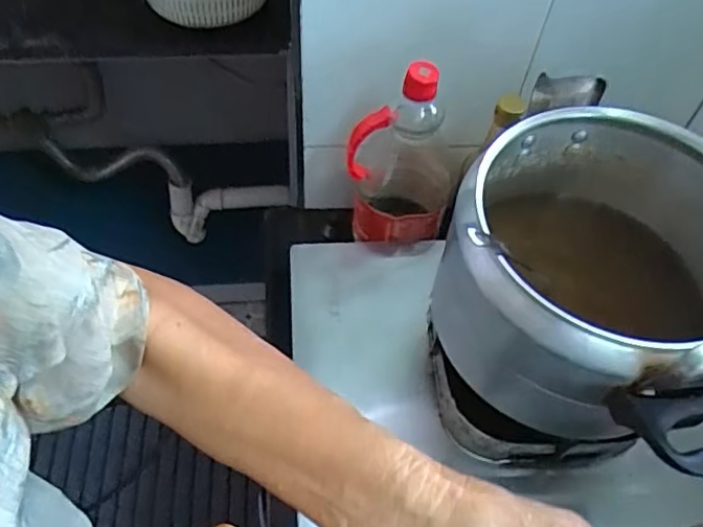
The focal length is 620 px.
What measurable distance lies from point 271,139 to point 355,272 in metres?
0.91

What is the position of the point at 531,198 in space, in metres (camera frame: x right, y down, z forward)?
(0.182, -0.066, 0.629)

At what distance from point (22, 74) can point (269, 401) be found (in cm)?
129.6

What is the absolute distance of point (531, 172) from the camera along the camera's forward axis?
0.61 m

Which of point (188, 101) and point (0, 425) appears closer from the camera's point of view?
point (0, 425)

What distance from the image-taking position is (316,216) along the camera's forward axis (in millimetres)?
924

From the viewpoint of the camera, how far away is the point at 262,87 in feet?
4.02

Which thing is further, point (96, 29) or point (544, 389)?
point (96, 29)

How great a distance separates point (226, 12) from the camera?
0.89 meters

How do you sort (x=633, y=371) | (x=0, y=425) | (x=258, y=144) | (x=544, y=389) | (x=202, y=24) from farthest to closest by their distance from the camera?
(x=258, y=144)
(x=202, y=24)
(x=544, y=389)
(x=633, y=371)
(x=0, y=425)

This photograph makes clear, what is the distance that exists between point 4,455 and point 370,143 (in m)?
0.58

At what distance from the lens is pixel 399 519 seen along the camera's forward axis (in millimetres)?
277

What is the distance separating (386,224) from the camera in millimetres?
722

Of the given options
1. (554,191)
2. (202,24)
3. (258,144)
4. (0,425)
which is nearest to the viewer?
(0,425)

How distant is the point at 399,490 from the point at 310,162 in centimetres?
58.7

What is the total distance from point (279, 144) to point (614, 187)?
1258 millimetres

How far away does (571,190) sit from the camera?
0.61m

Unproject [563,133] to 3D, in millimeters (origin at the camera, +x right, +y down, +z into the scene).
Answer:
(190, -117, 561)

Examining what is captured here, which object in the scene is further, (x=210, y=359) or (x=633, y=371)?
(x=633, y=371)

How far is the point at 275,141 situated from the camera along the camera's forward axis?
1.73 m

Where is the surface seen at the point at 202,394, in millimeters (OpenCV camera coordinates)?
(-78, 69, 323)

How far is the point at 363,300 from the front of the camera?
94.4cm

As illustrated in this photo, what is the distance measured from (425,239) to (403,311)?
0.21 metres
